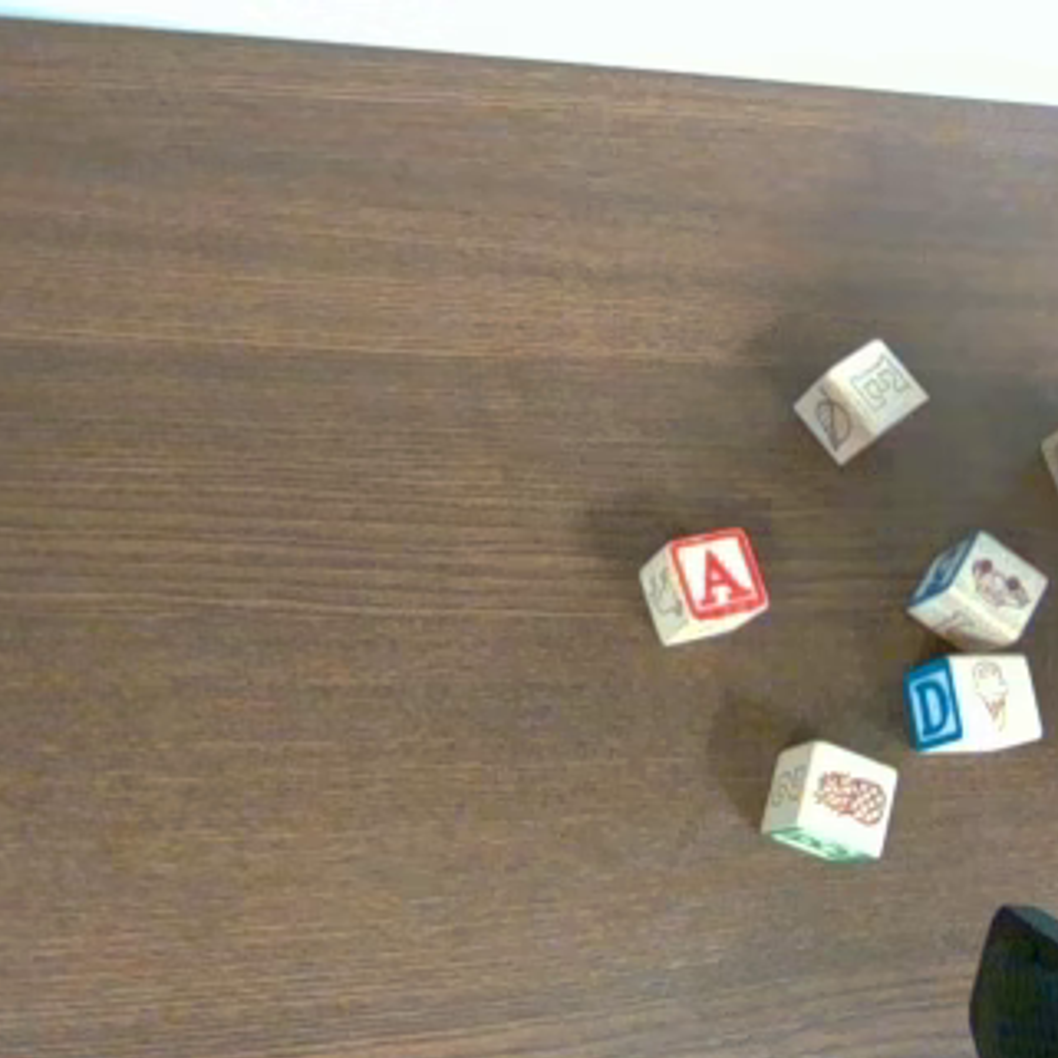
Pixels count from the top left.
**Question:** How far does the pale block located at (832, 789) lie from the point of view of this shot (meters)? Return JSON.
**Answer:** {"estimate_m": 0.353}

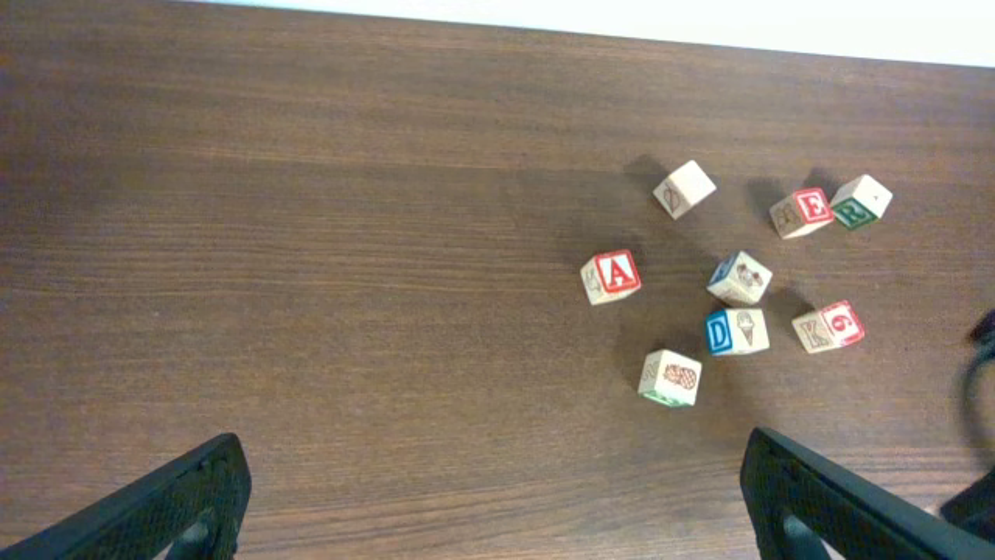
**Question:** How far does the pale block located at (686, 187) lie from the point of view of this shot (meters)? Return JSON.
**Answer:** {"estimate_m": 0.405}

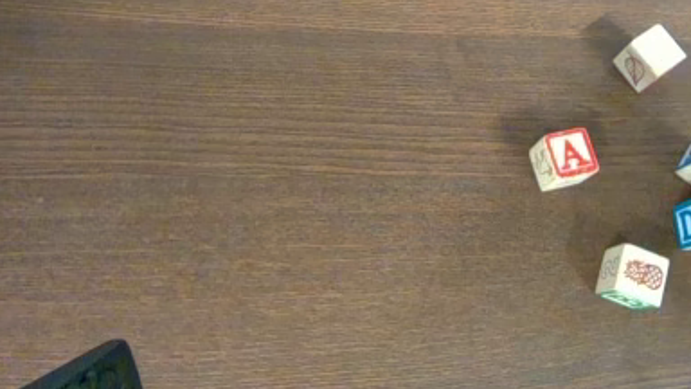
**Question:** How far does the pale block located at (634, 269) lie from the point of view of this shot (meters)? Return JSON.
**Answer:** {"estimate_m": 0.353}

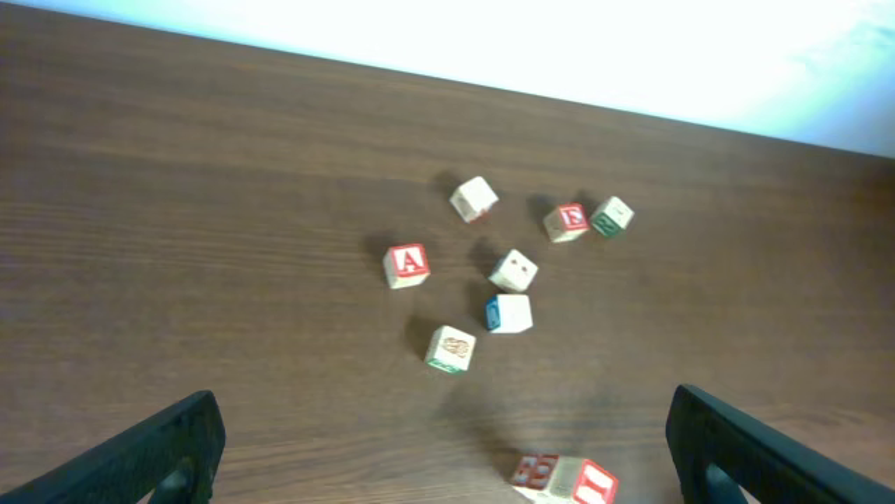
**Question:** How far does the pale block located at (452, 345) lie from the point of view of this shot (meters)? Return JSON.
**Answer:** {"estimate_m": 0.389}

